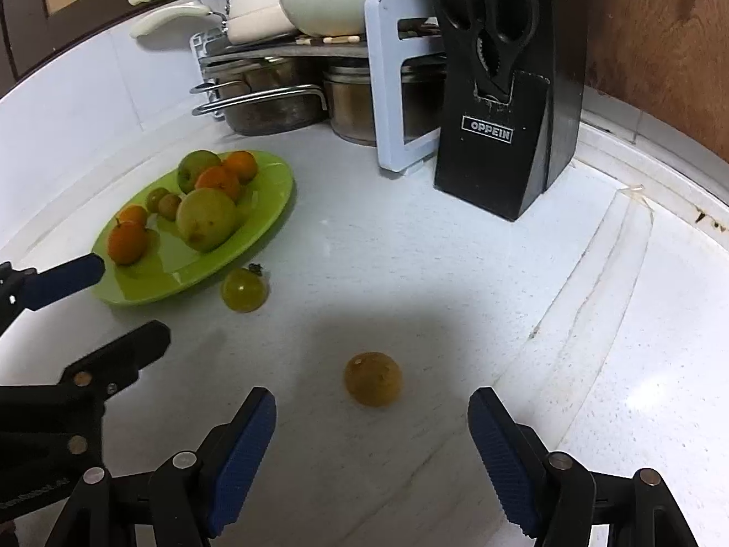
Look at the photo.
Input: In the camera image, is it false that the brown round fruit located at [371, 376] isn't on the yellow-green fruit located at [206, 214]'s left?
Output: no
Input: In the camera image, which one lacks the other on its right side: the black knife block located at [506, 144] or the brown round fruit located at [371, 376]?
Output: the black knife block
Input: Which side of the image has the yellow-green fruit located at [206, 214] in it, left or right?
Output: left
